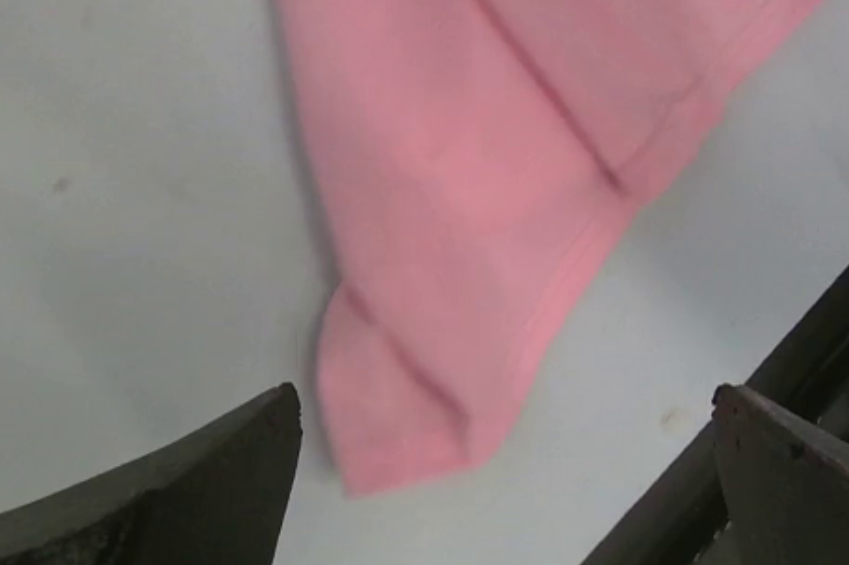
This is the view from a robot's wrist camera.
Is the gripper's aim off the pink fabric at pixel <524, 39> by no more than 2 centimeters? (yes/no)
no

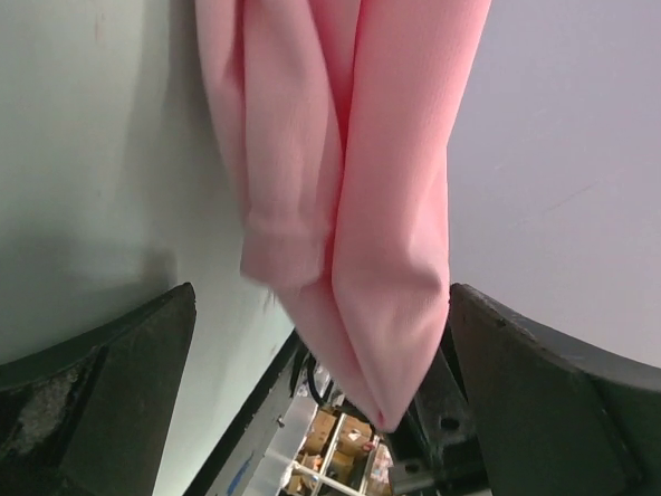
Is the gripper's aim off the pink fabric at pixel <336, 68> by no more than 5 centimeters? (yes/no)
no

